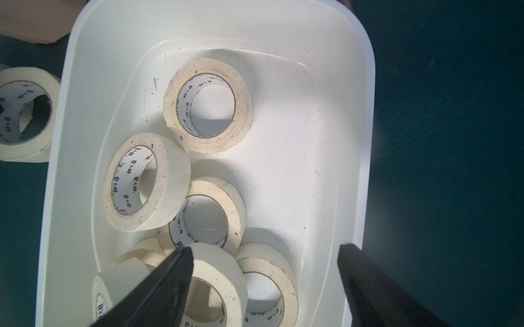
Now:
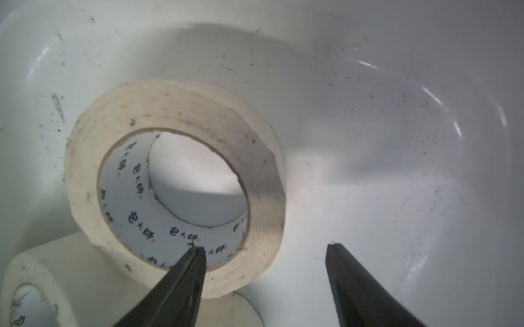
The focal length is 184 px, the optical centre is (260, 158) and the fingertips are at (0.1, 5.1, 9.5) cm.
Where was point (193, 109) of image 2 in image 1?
[217, 67]
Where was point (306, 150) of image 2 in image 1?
[262, 95]
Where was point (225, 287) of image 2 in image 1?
[224, 143]
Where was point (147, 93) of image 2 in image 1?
[202, 61]
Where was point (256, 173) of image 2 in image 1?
[237, 86]
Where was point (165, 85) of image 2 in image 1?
[208, 59]
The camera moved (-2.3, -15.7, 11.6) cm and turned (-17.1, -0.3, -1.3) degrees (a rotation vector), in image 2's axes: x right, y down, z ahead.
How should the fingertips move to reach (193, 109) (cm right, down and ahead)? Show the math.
In image 1: (217, 67)
Lens distortion: small, but non-square pixels can throw off triangulation
Estimated depth ~ 7.8 cm
Right of the camera ~ -2.9 cm
Down from the camera ~ -1.9 cm
Offset = (right, down, depth) - fingertips = (-2.9, -1.9, 7.8) - (0.1, 5.1, 9.5) = (-3.0, -7.0, -1.7) cm
Between the fingers? no
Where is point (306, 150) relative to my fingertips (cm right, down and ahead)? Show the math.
In image 1: (262, 95)
Lens distortion: small, but non-square pixels can throw off triangulation
Estimated depth ~ 11.5 cm
Right of the camera = (x - centre x) * depth / focal length = (306 - 260) * 11.5 / 184 = 2.9 cm
Down from the camera = (y - centre y) * depth / focal length = (150 - 158) * 11.5 / 184 = -0.5 cm
Offset = (right, down, depth) - fingertips = (2.9, -0.5, 11.5) - (0.1, 5.1, 9.5) = (2.8, -5.6, 2.0) cm
Between the fingers? no
